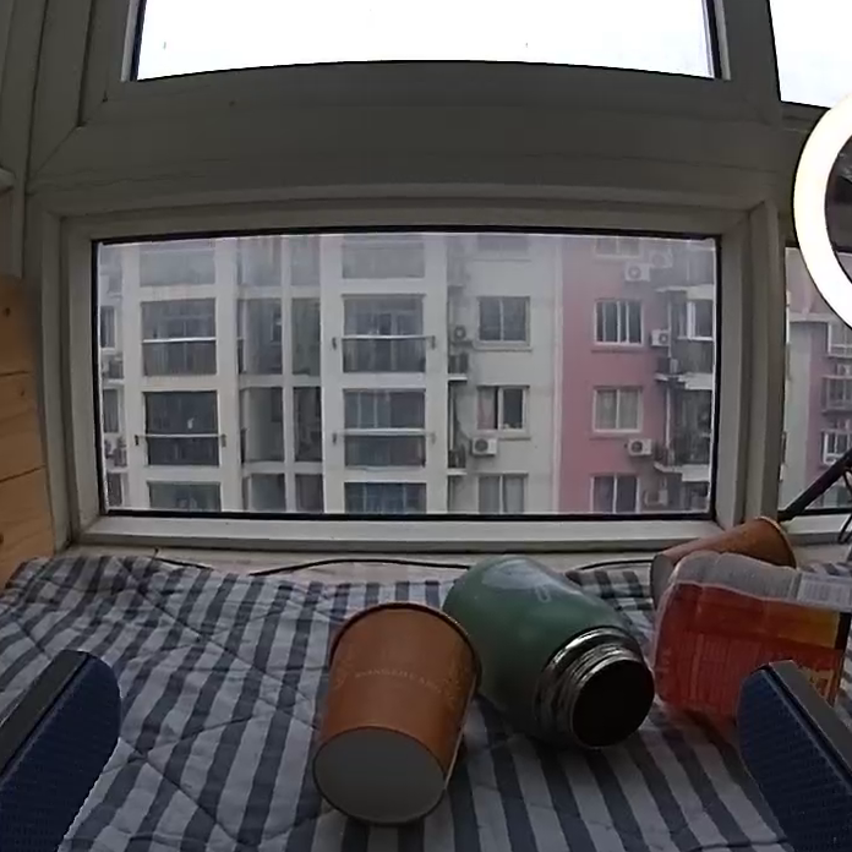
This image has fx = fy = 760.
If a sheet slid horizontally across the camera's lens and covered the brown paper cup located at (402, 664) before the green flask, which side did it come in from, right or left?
left
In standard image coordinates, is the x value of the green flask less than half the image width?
no
